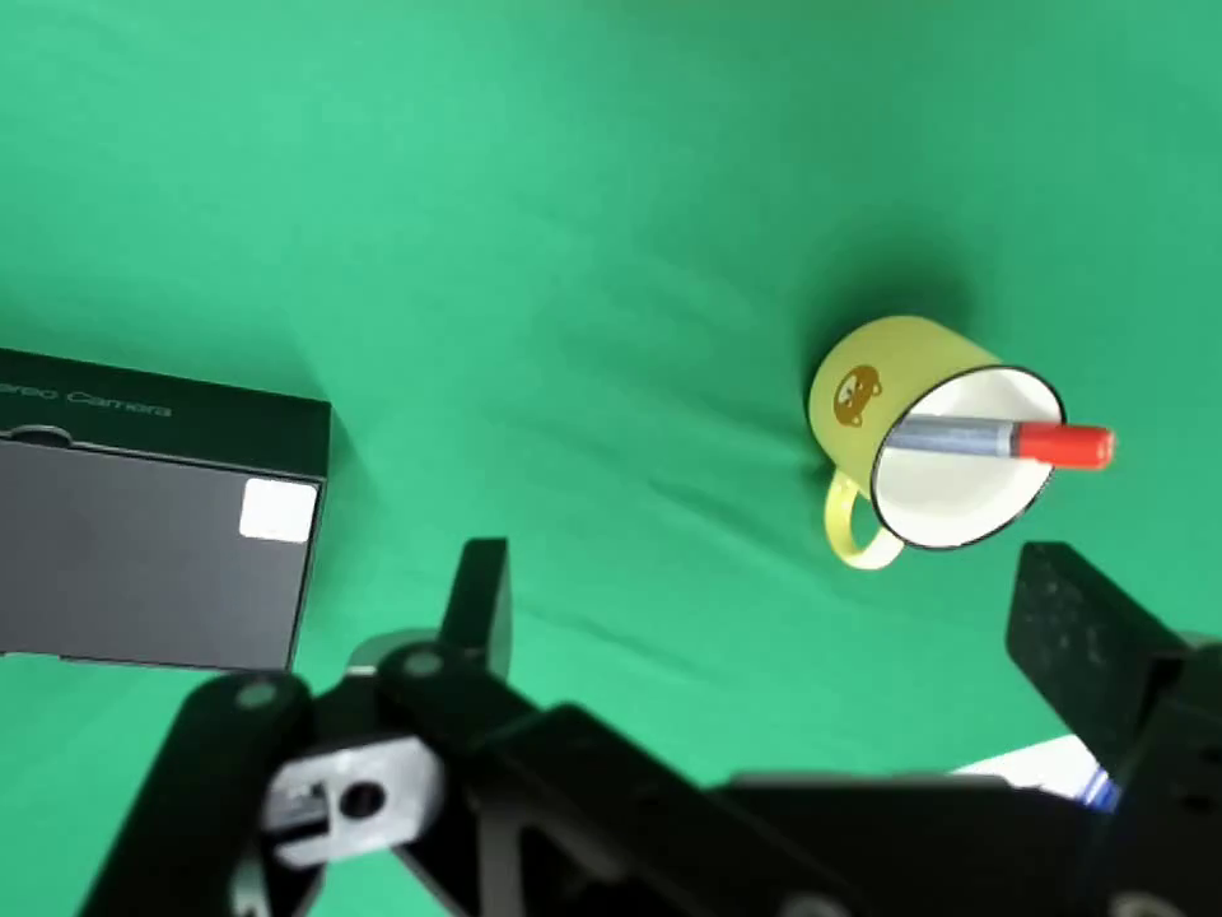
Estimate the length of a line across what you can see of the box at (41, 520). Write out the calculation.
True size ≈ 12.1 cm
Edge pixels: (32, 654), (53, 358)
Size in pixels = √((53 - 32)² + (654 - 358)²) = 297 px
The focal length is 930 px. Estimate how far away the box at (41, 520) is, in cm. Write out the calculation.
Depth = focal length × true size / size in pixels = 930 × 12.1 / 297 = 37.9 cm
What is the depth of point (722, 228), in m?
0.434
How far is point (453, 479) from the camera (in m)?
0.467
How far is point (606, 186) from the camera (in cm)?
41.3
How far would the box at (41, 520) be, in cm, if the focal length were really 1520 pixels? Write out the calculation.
Depth = focal length × true size / size in pixels = 1520 × 12.1 / 297 = 61.9 cm
